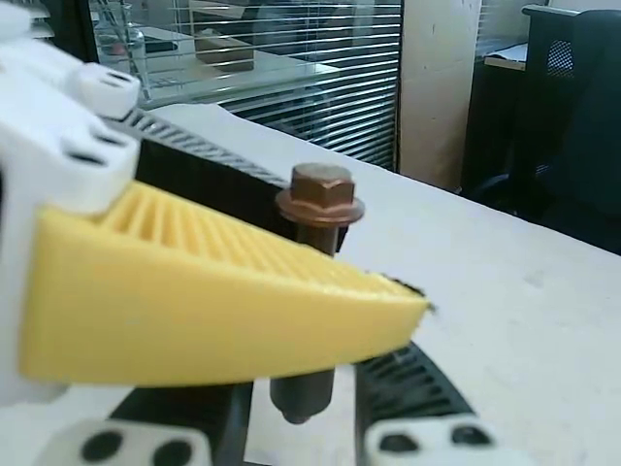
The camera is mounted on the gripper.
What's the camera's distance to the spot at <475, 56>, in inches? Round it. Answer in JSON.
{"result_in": 70}
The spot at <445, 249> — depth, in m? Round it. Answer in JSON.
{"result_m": 0.39}
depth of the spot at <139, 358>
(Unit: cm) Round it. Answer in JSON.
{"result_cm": 6}
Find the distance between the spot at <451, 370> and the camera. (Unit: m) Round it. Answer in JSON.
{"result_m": 0.27}
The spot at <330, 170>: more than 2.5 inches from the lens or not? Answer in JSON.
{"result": true}
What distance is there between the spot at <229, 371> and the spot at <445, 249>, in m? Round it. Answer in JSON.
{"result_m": 0.35}
